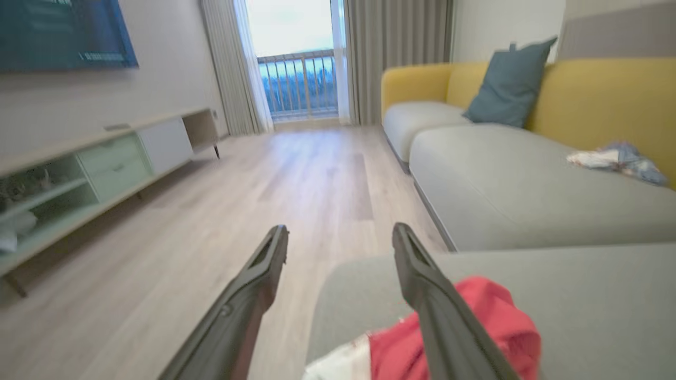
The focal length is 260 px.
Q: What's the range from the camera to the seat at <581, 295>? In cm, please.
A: 37.6 cm
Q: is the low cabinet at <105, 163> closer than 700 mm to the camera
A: No
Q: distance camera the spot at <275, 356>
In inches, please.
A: 28.7 in
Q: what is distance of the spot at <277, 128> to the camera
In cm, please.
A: 369.1 cm
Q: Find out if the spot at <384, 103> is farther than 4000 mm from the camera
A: No
